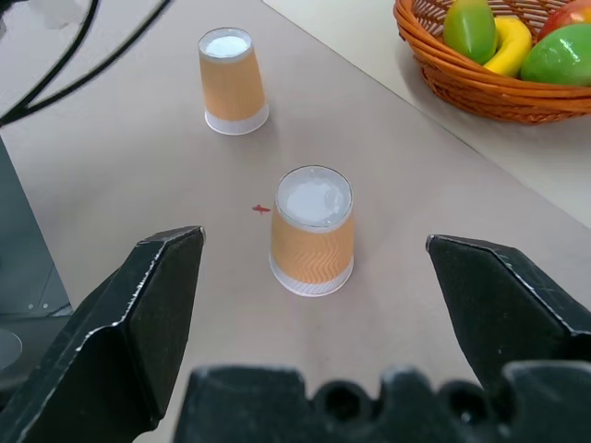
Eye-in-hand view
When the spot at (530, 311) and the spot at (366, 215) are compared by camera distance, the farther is the spot at (366, 215).
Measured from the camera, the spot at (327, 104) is 42.2 centimeters away.
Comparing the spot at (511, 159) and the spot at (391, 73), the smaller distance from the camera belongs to the spot at (511, 159).
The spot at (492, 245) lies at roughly 7.9 centimeters from the camera.
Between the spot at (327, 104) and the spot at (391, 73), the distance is 10.1 centimeters.
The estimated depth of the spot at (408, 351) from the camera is 26.5 centimeters.
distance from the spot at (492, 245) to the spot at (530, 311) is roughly 1.8 centimeters
